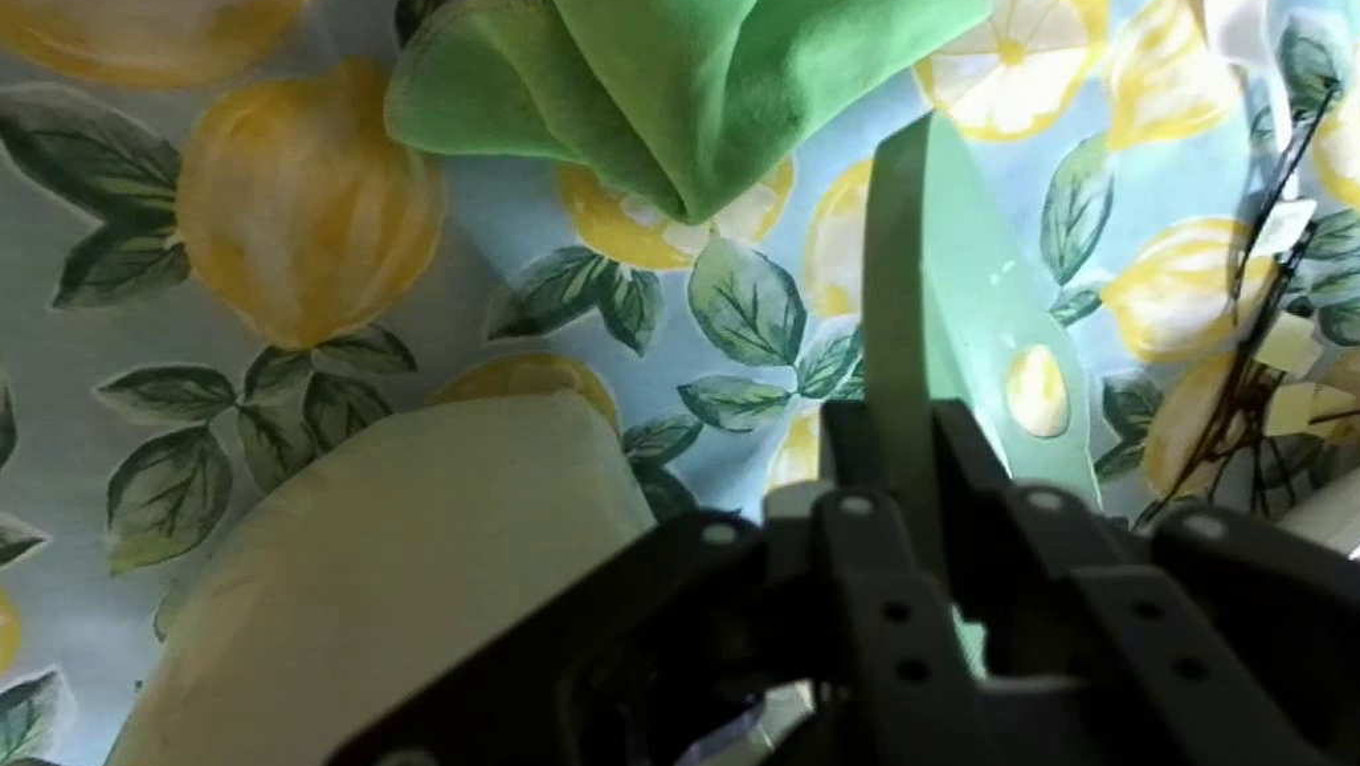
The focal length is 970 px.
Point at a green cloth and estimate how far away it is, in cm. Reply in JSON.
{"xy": [723, 13], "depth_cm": 23.3}
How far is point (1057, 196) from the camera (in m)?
0.361
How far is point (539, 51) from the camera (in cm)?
24.6
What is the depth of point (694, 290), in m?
0.328
